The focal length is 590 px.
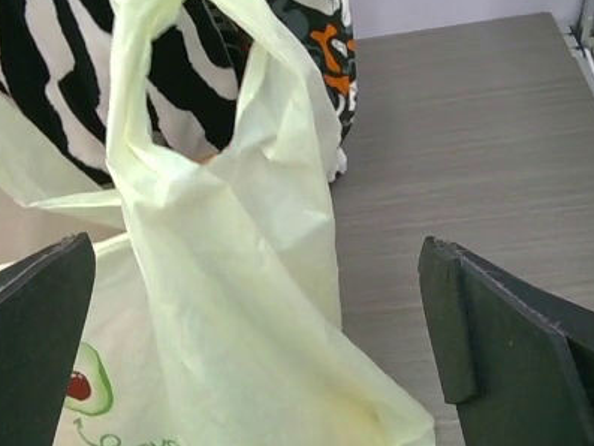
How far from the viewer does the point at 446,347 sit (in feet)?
0.446

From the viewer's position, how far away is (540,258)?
0.544m

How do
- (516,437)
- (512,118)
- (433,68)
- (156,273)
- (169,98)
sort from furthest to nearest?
(433,68)
(512,118)
(169,98)
(156,273)
(516,437)

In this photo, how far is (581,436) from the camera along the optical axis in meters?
0.079

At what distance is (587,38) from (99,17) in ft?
2.000

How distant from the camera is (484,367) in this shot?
0.113 m

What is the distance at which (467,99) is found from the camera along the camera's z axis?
0.683 metres

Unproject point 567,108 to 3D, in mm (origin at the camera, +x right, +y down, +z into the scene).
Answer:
(297, -126, 649)

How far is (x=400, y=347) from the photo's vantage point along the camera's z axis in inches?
20.28

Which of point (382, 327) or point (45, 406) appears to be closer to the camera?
point (45, 406)

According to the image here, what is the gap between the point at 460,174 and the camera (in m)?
0.618

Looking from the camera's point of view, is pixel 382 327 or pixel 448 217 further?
pixel 448 217

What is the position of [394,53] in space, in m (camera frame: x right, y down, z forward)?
(0.126, -0.222, 0.758)

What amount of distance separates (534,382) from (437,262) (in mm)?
52

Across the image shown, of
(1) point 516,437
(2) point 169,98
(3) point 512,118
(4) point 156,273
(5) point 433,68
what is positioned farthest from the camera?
(5) point 433,68

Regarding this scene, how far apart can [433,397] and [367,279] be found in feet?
0.405

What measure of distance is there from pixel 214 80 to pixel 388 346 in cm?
27.9

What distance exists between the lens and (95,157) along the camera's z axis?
2.072 ft

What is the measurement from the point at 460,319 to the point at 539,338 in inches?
1.42

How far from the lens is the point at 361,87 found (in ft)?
2.390

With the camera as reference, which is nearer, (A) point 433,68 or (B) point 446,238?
(B) point 446,238

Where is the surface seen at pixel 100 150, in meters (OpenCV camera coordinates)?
(-0.213, -0.079, 0.621)

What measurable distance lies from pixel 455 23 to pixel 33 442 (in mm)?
773
